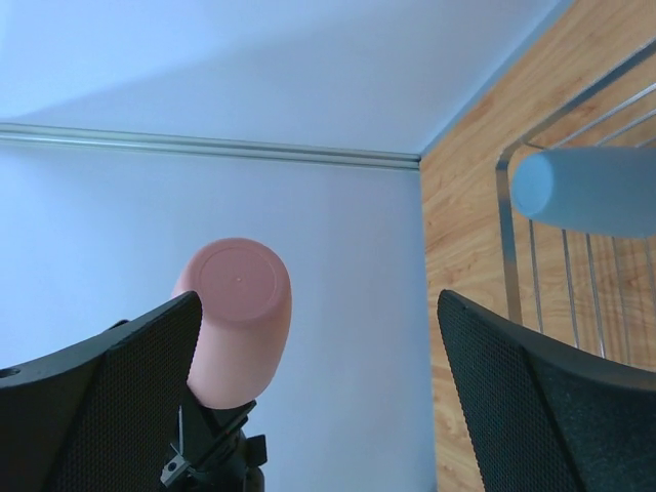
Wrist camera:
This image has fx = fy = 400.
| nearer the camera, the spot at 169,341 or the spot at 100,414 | The spot at 100,414. |
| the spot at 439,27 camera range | 21 inches. |
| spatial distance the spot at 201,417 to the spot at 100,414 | 7 inches. |
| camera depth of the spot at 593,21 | 17 inches. |
